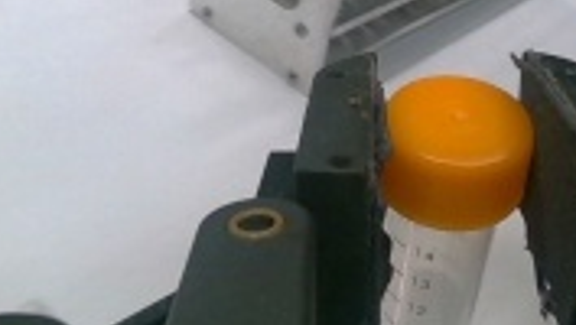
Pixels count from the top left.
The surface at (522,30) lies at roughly 46 centimeters from the camera.
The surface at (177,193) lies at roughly 32 centimeters from the camera.
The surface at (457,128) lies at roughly 10 centimeters from the camera.
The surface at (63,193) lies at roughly 32 centimeters from the camera.
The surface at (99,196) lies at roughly 32 centimeters from the camera.
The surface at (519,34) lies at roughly 46 centimeters from the camera.
